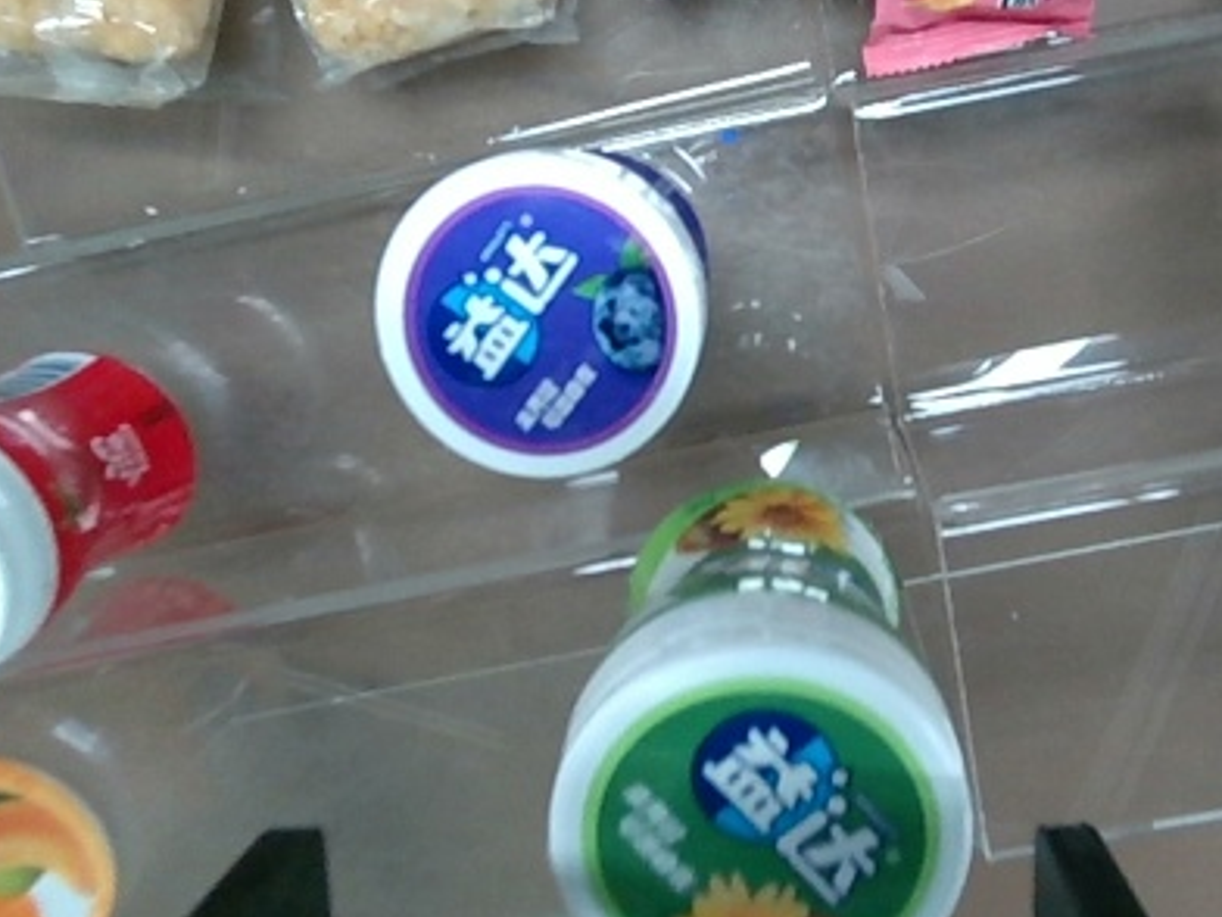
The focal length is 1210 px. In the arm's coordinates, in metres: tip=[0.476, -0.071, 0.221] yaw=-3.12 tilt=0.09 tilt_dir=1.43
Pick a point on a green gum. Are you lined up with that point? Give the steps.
Green gum: pixel (765, 790)
Where the gripper would land: (692, 838)
Gap right in the picture ~ 0.010 m
Gap up in the picture ~ 0.008 m
Picture right, in the arm's axes = (cos(yaw), sin(yaw)) = (cos(-3.12), sin(-3.12)) = (-1.000, -0.022)
Picture up, in the arm's axes = (-sin(yaw), cos(yaw)) = (0.022, -1.000)
Move = gap right * picture right + gap up * picture up = 0.010 * (-1.000, -0.022) + 0.008 * (0.022, -1.000) = (-0.010, -0.008) m
Goal = tip + move = (0.476, -0.071) + (-0.010, -0.008) = (0.466, -0.079) m
Length of the move = sqrt((-0.010)**2 + (-0.008)**2) = 0.013 m
Lined up (within 0.02 m)? 0.013 < 0.02, so yes
